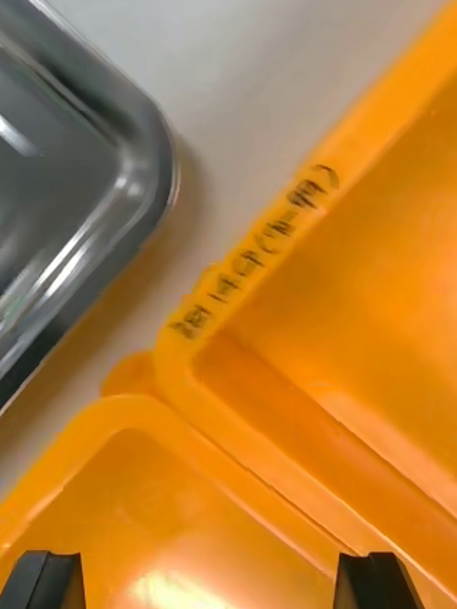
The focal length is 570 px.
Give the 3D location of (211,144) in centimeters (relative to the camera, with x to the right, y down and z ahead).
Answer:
(-0.7, -7.1, 25.0)

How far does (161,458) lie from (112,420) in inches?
3.42

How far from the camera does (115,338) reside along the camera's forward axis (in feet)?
0.906

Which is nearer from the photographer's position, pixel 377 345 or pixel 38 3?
pixel 38 3

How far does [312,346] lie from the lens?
0.274 metres

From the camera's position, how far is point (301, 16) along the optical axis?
235 mm

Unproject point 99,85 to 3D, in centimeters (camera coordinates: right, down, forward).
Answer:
(-5.0, -8.5, 21.6)

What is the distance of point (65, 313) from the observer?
9.59 inches

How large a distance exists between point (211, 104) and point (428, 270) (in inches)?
4.86

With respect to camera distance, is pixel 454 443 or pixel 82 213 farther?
pixel 454 443

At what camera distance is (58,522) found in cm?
30.5

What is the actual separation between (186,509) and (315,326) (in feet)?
0.394

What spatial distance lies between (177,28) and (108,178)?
71 mm

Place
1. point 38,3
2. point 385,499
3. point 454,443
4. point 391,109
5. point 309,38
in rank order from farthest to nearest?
1. point 454,443
2. point 385,499
3. point 309,38
4. point 38,3
5. point 391,109

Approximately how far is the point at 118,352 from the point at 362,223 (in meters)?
0.131

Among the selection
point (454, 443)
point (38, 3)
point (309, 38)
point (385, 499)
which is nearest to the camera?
point (38, 3)

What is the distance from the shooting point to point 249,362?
262 mm

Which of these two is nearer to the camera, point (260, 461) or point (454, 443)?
point (260, 461)

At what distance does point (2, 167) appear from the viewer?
254 millimetres

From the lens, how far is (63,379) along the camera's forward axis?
0.283 metres

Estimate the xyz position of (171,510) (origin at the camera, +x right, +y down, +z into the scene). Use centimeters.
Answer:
(-3.0, 10.9, 30.1)

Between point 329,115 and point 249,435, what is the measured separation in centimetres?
14.0

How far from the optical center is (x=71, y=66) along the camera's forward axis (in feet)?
0.717
